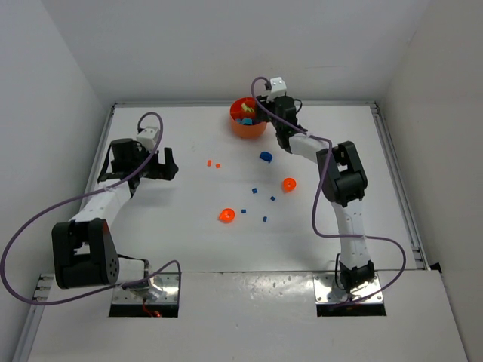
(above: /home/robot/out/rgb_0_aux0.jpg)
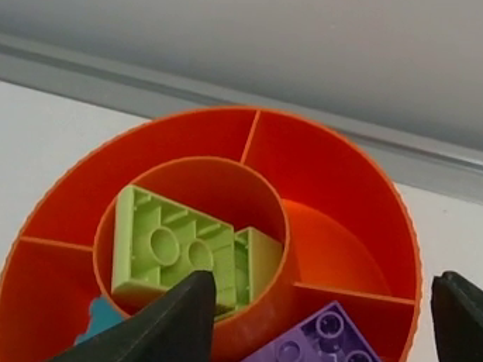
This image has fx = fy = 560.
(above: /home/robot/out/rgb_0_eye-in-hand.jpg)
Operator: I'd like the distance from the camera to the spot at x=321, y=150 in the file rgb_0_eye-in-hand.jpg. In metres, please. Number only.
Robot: 0.235
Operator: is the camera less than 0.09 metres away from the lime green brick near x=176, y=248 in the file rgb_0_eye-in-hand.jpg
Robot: No
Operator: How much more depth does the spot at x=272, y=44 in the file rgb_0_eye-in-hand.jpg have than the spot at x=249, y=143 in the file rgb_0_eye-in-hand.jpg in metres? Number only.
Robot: 0.126
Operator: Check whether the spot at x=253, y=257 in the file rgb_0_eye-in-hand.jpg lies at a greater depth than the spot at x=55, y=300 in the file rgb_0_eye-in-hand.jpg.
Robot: No
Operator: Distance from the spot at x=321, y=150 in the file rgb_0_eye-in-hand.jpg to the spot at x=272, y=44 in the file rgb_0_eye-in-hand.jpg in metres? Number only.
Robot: 0.145
